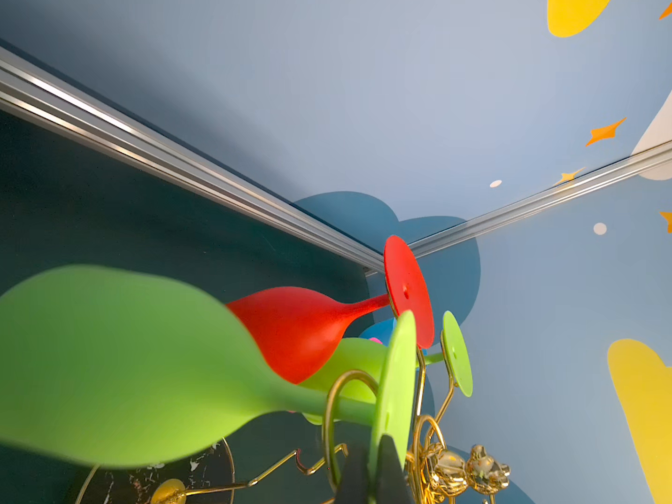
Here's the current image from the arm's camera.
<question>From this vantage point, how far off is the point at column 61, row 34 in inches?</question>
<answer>Approximately 11.7 in.</answer>
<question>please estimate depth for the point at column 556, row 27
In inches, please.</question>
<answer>Approximately 13.4 in.</answer>
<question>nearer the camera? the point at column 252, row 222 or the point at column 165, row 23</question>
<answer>The point at column 165, row 23.</answer>
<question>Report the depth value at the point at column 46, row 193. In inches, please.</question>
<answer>Approximately 12.9 in.</answer>
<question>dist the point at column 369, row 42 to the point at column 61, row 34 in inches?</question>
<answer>Approximately 10.3 in.</answer>
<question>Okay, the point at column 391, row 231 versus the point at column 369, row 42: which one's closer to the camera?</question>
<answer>The point at column 369, row 42.</answer>
